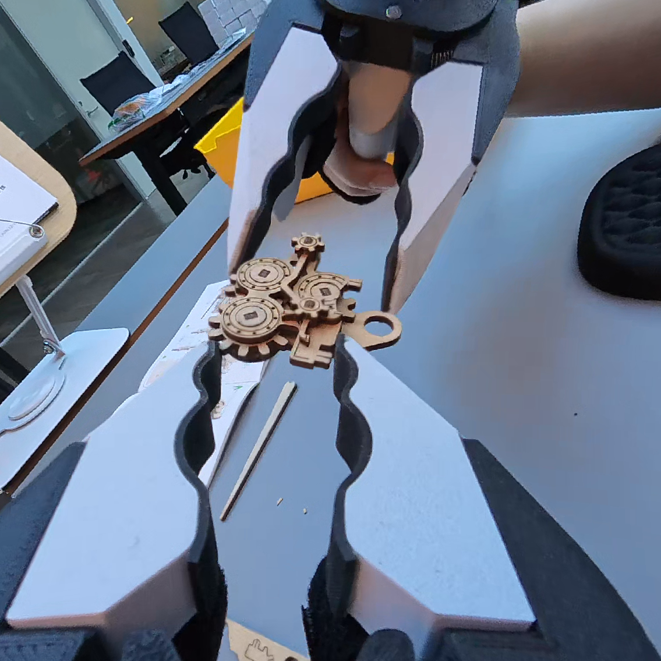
[request] What's the depth to the point at column 427, row 497? Tell me briefly.
[reply] Somewhere near 8.0 centimeters.
[request] What's the depth to the point at column 466, row 345? Tell me briefly.
[reply] Somewhere near 28.1 centimeters.
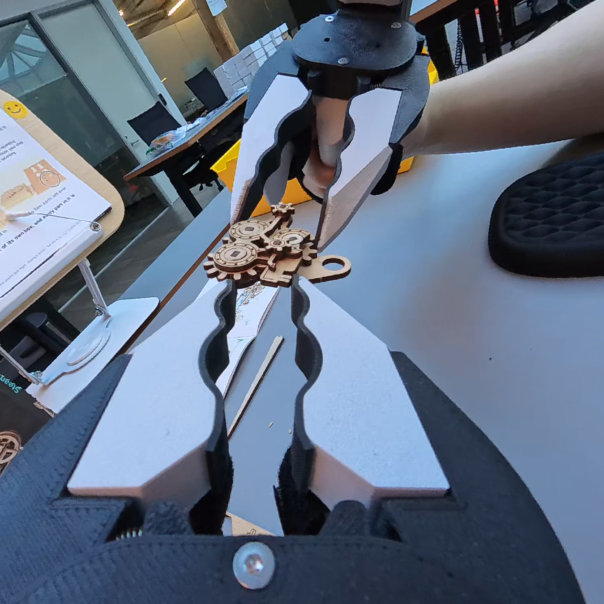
[request] What's the depth to the point at column 131, row 471? Tell me briefly.
[reply] Somewhere near 6.2 centimeters.
[request] What's the depth to the point at column 541, row 15? Tell me briefly.
[reply] Somewhere near 282.3 centimeters.
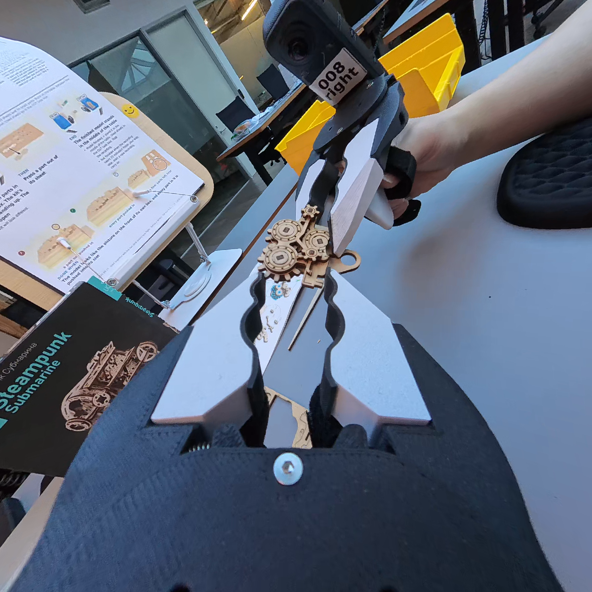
[request] What's the depth to the point at column 349, row 163? Tell me briefly.
[reply] Somewhere near 17.0 centimeters.
[request] What's the depth to the point at column 90, row 411? Tell me briefly.
[reply] Somewhere near 29.4 centimeters.
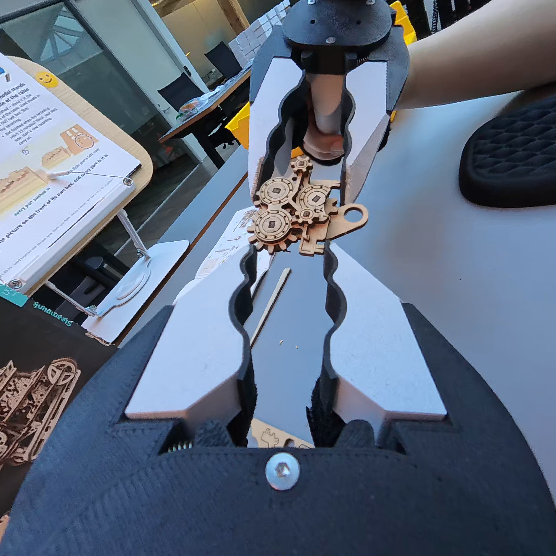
[request] What's the depth to the point at column 88, row 365? Tell me briefly.
[reply] Somewhere near 33.4 centimeters.
[request] What's the depth to the point at column 110, row 159? Tell me briefly.
[reply] Somewhere near 44.0 centimeters.
